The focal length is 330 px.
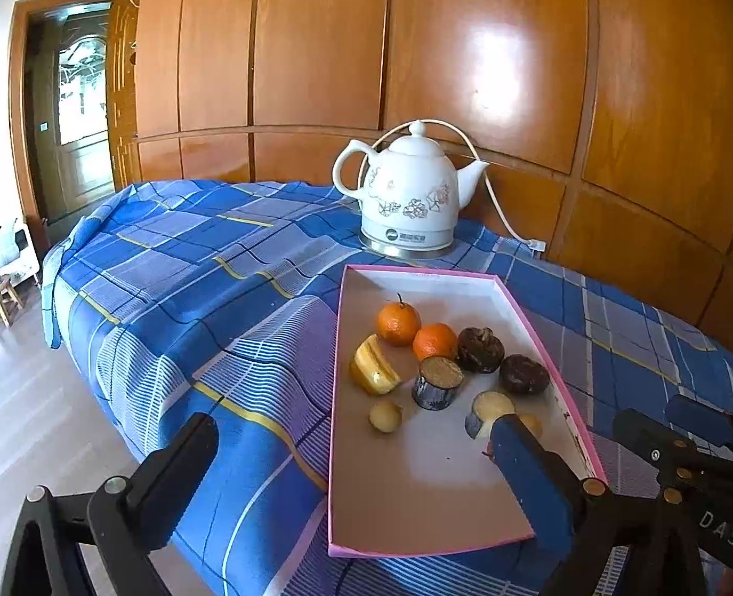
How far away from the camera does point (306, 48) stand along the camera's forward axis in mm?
570

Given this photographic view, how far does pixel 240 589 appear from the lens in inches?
4.43

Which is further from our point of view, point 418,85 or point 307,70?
point 307,70

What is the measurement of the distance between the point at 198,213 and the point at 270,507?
2.053 ft

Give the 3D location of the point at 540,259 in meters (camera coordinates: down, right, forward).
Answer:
(-0.076, 0.324, 0.547)

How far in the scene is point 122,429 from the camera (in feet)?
0.829

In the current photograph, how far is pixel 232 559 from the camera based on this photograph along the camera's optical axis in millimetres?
124

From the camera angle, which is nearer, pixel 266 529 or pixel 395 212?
pixel 266 529

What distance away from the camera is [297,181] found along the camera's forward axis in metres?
0.760

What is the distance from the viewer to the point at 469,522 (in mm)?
161

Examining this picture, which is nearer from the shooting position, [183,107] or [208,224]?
[208,224]

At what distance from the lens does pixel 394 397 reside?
9.71 inches

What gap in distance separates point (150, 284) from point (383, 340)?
0.314 m

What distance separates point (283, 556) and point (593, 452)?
8.39 inches

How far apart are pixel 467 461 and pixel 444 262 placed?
1.020 feet

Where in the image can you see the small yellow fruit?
(532,423)

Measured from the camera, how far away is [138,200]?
64.4 cm

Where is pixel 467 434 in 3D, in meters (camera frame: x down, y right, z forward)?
(0.100, 0.076, 0.220)
